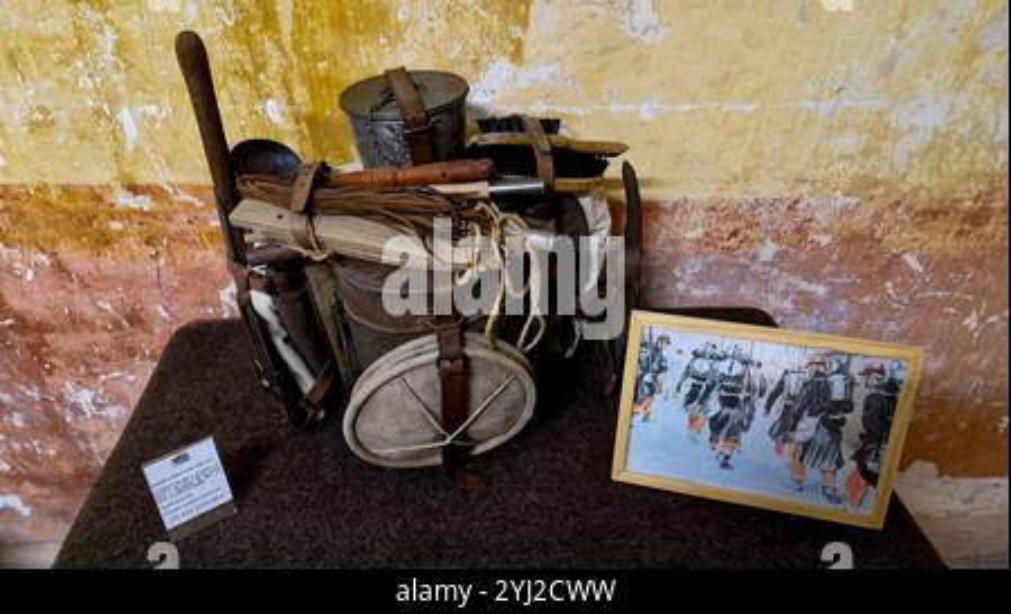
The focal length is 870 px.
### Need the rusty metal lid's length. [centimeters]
16.6 cm

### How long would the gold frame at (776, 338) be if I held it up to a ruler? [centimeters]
34.4 cm

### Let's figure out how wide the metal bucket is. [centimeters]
14.4 cm

